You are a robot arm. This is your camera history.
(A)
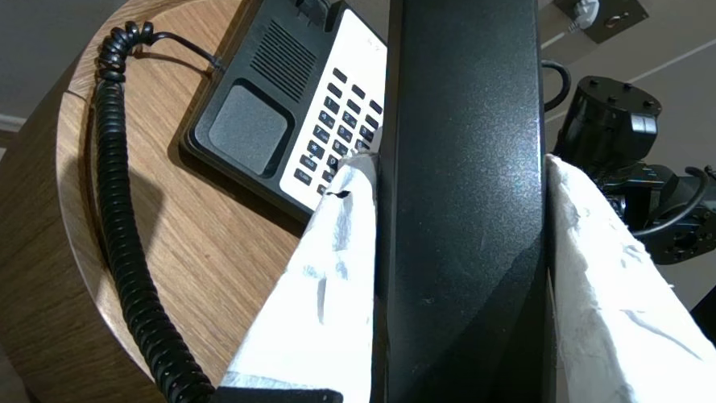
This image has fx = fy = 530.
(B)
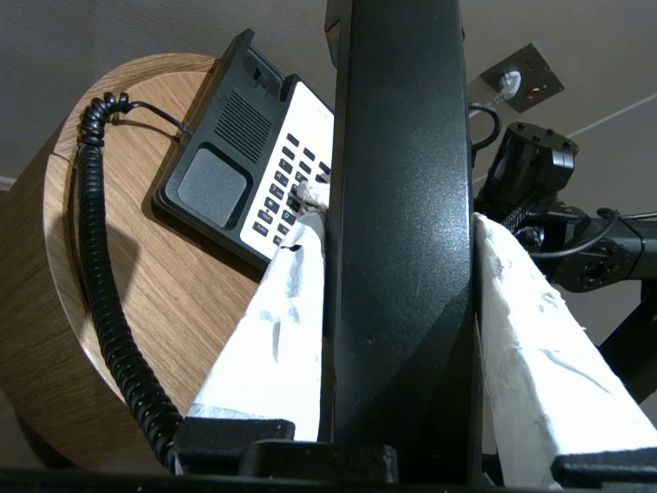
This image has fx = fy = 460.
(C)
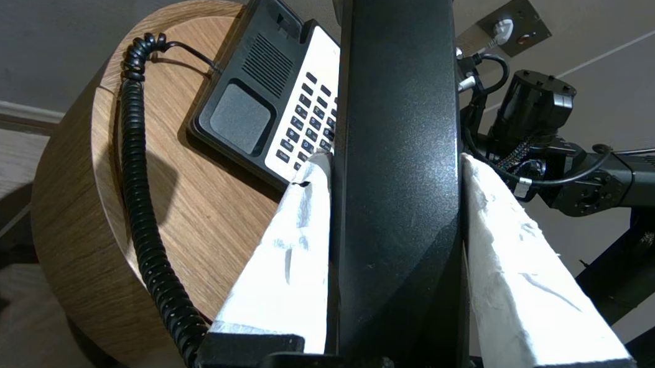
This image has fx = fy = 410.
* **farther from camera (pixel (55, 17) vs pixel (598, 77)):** Pixel (598, 77)
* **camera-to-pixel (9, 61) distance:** 59.4 cm
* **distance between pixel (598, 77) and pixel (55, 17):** 98.6 cm
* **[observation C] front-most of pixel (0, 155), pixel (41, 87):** Pixel (41, 87)
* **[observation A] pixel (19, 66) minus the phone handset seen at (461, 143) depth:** 54.3 cm
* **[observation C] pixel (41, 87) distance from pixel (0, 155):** 20.1 cm
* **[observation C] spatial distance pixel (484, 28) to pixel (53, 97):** 75.9 cm
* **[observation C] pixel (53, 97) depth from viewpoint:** 69.0 cm
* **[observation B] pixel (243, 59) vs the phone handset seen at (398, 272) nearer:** The phone handset seen at (398, 272)
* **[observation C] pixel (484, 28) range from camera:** 73.2 cm
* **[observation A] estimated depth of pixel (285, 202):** 39.5 cm
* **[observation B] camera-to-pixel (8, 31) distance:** 48.7 cm
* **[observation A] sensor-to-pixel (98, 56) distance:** 35.6 cm
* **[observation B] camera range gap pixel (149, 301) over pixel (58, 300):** 5.4 cm
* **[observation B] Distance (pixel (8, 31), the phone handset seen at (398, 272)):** 56.5 cm
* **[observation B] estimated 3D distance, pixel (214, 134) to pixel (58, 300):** 18.0 cm
